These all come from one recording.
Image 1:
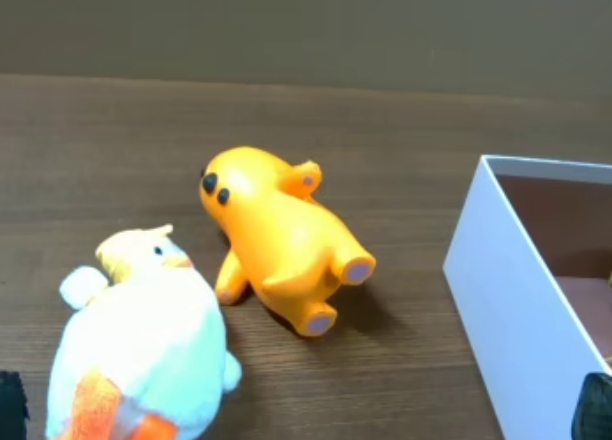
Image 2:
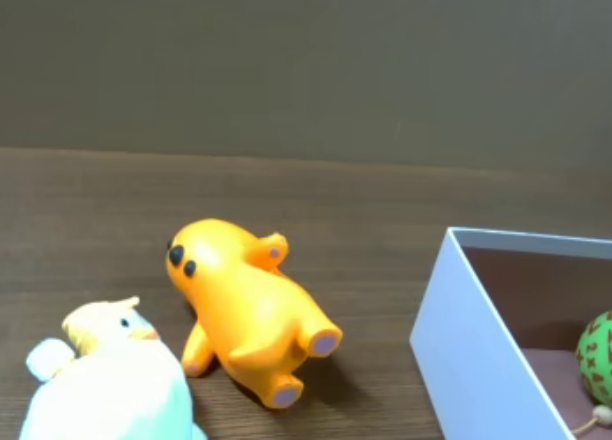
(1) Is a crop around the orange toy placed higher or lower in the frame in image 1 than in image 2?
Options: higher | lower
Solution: higher
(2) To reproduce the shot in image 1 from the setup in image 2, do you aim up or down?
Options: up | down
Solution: down
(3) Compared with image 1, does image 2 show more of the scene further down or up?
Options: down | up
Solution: up
